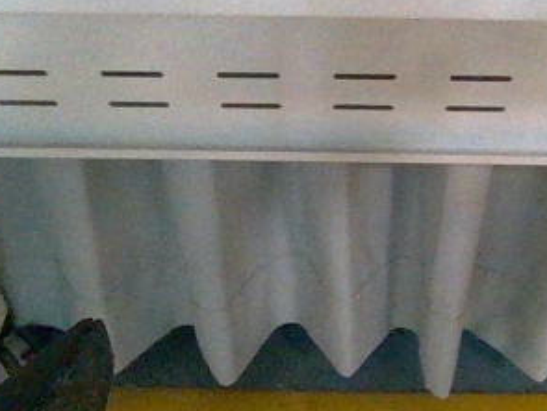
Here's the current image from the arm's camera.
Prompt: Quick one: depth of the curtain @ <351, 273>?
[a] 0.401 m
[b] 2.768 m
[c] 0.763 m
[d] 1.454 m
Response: [c]

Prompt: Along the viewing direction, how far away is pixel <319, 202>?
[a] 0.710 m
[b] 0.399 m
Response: [a]

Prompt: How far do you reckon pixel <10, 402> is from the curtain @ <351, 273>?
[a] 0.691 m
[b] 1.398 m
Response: [a]

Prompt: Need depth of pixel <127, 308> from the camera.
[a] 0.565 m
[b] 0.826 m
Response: [b]

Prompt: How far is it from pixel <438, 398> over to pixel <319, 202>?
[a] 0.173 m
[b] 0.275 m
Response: [b]

